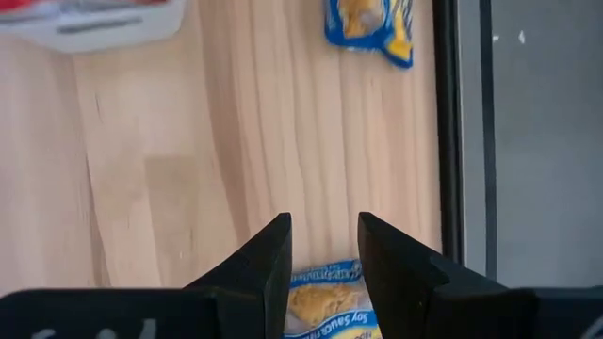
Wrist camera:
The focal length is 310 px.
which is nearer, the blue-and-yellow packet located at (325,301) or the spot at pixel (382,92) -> The blue-and-yellow packet located at (325,301).
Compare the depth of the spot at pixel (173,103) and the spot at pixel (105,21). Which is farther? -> The spot at pixel (173,103).
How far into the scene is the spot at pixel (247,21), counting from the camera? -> 0.309 metres.
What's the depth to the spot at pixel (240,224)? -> 0.322 metres.
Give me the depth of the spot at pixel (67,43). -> 0.242 metres.
